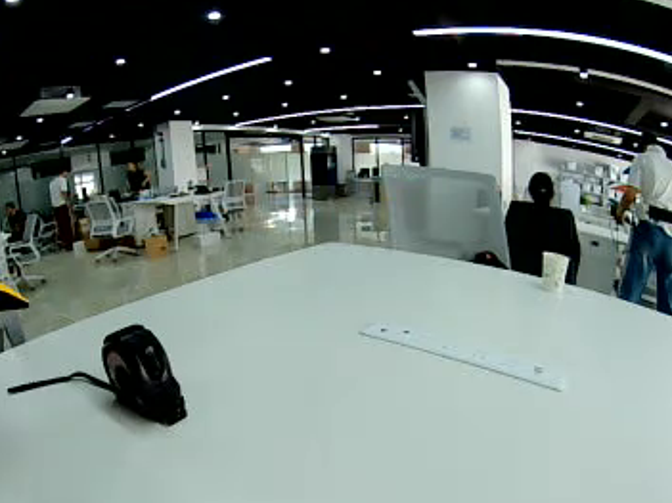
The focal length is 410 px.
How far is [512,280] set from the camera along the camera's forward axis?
785mm

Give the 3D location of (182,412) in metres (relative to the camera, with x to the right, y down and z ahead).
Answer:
(-0.142, 0.150, 0.338)

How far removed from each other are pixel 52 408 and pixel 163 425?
0.152 metres

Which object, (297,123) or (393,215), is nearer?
(393,215)

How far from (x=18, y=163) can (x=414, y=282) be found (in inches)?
245.05

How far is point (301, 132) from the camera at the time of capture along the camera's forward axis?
17.937ft

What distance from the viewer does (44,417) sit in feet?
1.035

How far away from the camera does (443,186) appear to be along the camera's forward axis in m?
1.259

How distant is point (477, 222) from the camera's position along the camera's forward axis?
4.037 feet

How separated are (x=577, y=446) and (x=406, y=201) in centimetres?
99.5

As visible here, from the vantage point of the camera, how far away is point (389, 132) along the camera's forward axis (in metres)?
5.665

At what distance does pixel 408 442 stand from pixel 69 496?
0.938ft

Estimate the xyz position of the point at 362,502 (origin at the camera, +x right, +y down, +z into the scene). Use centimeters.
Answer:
(2.6, 17.3, 24.7)

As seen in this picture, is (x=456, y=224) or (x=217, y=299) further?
(x=456, y=224)

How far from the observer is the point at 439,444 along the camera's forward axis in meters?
0.311

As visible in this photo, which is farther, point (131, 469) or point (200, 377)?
point (200, 377)

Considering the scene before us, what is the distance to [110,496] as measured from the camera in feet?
0.741

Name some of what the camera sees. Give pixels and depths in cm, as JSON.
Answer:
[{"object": "tape measure", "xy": [144, 375], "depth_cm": 33.6}]
